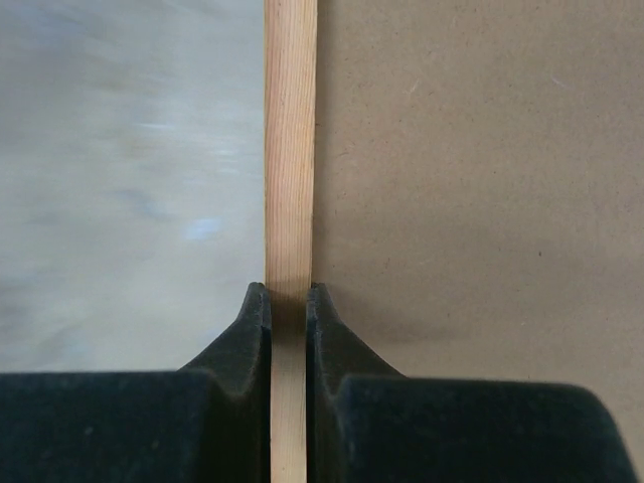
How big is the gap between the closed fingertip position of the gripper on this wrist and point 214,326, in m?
0.154

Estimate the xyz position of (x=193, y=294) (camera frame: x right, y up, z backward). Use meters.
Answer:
(-0.084, -0.035, -0.282)

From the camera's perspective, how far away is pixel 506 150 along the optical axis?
163mm

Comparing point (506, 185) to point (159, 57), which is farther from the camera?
point (159, 57)

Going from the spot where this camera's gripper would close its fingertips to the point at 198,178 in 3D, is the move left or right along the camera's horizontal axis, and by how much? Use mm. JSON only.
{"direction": "left", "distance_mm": 64}

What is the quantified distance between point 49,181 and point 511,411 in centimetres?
32.1

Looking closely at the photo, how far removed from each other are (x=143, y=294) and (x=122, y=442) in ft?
0.921

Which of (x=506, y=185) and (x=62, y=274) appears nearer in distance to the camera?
(x=506, y=185)

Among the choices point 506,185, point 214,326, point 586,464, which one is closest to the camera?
point 586,464

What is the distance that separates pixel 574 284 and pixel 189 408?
0.591 feet

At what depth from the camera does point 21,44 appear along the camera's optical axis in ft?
0.861

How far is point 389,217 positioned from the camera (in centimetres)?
16.4

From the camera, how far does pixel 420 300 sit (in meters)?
0.171

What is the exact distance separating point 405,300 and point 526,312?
1.95 inches

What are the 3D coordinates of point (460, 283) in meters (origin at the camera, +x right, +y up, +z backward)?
(0.053, -0.016, -0.172)

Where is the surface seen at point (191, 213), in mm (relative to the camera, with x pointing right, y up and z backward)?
(-82, 17, -269)

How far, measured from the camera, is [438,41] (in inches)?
6.05

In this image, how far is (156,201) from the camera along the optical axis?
10.67 inches

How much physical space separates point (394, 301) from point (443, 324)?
0.022 meters

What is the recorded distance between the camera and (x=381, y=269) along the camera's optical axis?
0.549 ft

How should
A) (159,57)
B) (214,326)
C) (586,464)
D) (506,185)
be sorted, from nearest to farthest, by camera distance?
(586,464) → (506,185) → (159,57) → (214,326)

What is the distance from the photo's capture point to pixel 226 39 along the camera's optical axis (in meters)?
0.241

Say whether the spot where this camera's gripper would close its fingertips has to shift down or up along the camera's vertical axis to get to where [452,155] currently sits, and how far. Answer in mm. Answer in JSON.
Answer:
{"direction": "up", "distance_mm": 49}

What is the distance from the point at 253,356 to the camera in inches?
3.33

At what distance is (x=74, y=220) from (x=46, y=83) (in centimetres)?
8.9

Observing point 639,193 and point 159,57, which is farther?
point 159,57

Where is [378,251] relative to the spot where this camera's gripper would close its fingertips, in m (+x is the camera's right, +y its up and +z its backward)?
(0.032, 0.014, -0.017)
